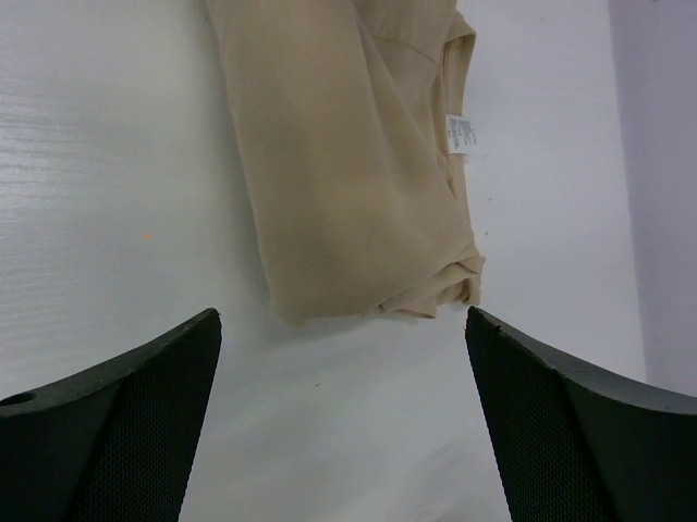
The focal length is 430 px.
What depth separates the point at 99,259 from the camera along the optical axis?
0.170 meters

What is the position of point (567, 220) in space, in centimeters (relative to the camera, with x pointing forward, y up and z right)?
(45.0, 4.5, 23.5)

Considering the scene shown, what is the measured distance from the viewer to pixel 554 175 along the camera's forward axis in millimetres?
434

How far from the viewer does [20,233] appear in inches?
6.06

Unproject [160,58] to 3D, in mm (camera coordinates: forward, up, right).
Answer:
(189, 92, -83)

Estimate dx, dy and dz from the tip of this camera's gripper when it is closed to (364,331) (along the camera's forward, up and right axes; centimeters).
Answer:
(10.8, -2.1, 1.3)

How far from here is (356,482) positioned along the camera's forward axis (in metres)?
0.248

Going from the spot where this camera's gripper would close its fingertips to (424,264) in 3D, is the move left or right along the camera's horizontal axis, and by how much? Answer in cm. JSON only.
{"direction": "right", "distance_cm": 3.4}

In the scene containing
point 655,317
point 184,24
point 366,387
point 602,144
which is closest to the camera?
point 184,24

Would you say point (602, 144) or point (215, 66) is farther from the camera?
point (602, 144)

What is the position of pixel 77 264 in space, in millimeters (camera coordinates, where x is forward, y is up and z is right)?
(165, -1, -105)

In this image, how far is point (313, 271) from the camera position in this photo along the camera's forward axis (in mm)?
171

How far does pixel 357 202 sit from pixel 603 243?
460 millimetres

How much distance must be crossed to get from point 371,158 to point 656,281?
59.2 centimetres

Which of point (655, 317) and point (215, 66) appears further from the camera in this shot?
point (655, 317)

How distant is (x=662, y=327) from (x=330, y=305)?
613 mm

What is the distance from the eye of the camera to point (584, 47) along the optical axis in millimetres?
508

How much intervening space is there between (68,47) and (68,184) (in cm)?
5.5

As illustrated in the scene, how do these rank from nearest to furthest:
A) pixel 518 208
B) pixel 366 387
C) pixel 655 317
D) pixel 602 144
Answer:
pixel 366 387, pixel 518 208, pixel 602 144, pixel 655 317

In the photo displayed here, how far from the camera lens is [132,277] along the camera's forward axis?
17.7 cm

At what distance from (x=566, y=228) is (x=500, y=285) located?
0.148 metres

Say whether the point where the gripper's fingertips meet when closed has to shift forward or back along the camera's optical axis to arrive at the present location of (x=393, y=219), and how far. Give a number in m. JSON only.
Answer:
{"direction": "forward", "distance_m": 0.024}

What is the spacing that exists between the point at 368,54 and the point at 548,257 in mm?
305

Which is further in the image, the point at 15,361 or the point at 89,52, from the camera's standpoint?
the point at 89,52

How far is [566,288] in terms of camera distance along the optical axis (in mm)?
439

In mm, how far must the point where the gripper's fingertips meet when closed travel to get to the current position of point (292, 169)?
63

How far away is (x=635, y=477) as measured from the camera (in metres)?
0.063
